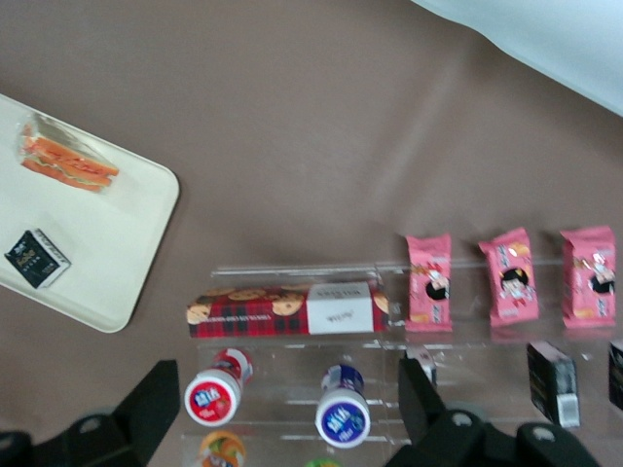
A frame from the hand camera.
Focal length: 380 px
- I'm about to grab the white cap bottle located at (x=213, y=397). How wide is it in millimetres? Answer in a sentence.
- Edge to edge, the white cap bottle located at (x=213, y=397) spans 52 mm.
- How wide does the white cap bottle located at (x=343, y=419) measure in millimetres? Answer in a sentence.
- From the image, the width of the white cap bottle located at (x=343, y=419) is estimated at 50 mm.
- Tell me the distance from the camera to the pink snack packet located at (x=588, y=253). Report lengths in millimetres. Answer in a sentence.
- The z-distance from the camera to the pink snack packet located at (x=588, y=253) is 449 mm.
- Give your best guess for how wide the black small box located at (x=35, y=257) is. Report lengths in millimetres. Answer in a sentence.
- The black small box located at (x=35, y=257) is approximately 74 mm in width.
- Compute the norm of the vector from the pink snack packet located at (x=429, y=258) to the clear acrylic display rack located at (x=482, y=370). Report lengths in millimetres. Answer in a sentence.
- A string stretched from the pink snack packet located at (x=429, y=258) to the clear acrylic display rack located at (x=482, y=370) would measure 204 mm.
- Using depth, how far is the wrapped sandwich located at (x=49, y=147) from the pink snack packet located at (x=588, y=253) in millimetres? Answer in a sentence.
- Between the wrapped sandwich located at (x=49, y=147) and the pink snack packet located at (x=588, y=253), the distance is 685 mm.
